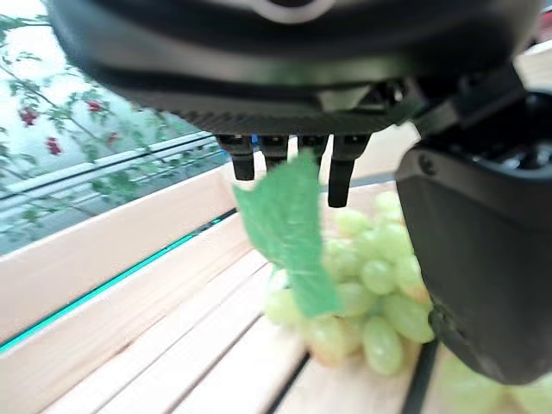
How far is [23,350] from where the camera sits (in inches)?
8.41

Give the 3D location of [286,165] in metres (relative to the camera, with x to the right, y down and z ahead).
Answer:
(-0.001, -0.021, 0.108)

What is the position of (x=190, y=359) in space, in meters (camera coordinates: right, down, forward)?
(-0.079, 0.114, 0.210)

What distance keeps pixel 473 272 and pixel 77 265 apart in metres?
0.309

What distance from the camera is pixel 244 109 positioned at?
2.44 inches

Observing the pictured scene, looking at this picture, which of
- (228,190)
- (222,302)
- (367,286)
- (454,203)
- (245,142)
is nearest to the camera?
(454,203)

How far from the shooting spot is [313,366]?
0.540 ft

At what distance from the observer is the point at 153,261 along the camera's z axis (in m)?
0.290

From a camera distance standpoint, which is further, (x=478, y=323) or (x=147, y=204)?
(x=147, y=204)

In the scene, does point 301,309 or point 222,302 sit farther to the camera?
point 222,302

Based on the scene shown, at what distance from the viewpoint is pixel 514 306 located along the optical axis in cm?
6.5

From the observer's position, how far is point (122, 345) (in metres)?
0.259

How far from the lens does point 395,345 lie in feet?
0.474

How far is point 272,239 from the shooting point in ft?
0.419

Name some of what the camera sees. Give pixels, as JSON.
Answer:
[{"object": "leaf", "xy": [289, 232]}]

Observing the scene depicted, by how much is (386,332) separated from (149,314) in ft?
0.796

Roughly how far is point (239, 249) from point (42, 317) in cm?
20.2

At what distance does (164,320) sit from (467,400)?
0.266m
